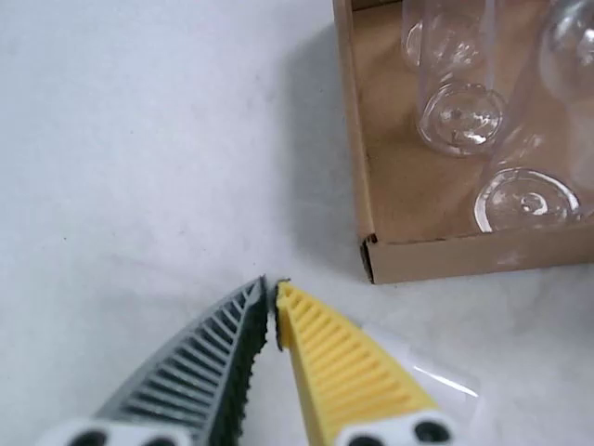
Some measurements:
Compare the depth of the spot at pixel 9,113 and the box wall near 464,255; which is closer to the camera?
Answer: The box wall near 464,255
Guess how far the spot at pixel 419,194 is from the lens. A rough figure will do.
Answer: 7 inches
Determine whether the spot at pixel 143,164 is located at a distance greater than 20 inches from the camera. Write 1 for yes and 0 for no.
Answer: 0
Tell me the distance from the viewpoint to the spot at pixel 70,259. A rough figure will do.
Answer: 8 inches
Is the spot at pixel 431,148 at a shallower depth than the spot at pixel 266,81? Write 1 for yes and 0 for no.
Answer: 1
